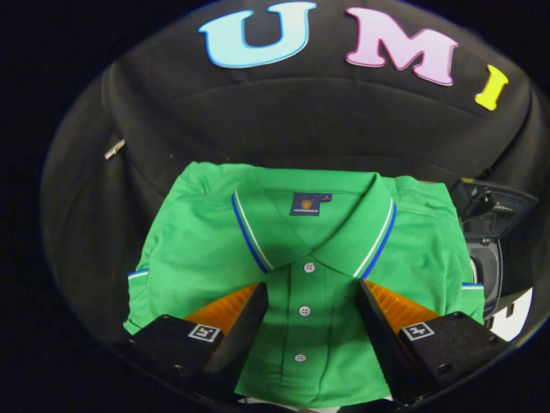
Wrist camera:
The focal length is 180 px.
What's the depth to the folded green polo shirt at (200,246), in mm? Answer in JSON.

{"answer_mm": 163}

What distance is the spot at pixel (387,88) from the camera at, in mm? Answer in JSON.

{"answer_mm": 375}

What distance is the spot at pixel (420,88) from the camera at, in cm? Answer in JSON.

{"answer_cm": 32.2}

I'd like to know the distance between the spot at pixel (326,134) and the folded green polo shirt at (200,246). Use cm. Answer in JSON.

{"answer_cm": 60.2}

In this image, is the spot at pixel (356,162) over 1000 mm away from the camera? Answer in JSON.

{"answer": false}

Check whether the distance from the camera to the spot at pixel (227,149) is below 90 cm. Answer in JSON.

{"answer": true}

